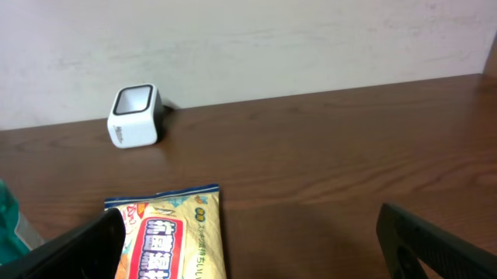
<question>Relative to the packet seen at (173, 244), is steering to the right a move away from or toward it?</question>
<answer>Away from</answer>
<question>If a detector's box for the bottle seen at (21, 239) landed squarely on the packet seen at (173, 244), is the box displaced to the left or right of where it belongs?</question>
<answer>Right</answer>
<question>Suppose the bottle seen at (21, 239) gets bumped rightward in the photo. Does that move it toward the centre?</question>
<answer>Yes</answer>
